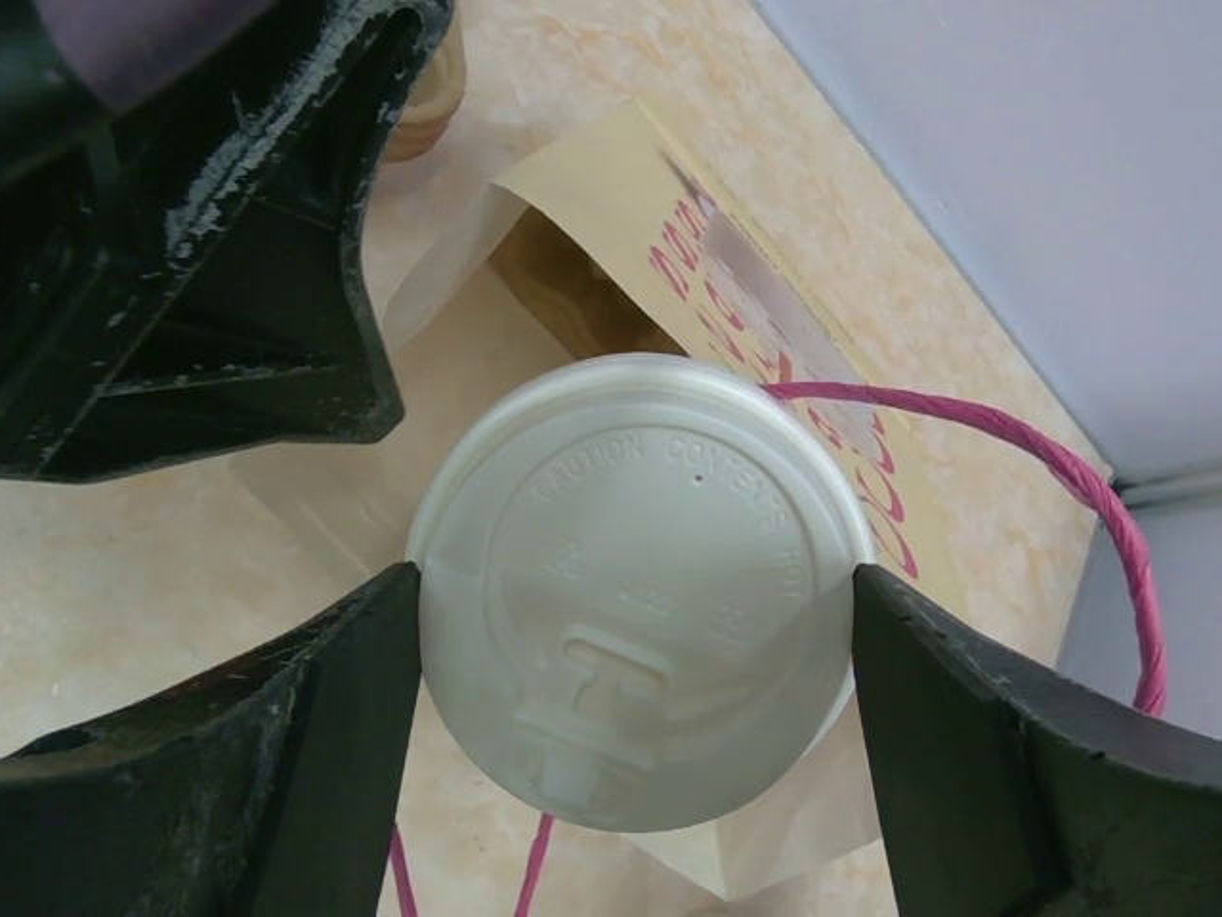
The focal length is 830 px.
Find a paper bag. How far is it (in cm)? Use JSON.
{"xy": [508, 314], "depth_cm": 44.4}
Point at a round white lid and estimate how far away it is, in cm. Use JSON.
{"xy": [642, 535], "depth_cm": 14.2}
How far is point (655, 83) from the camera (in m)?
0.54
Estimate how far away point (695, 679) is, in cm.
14.4
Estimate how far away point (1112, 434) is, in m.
0.77
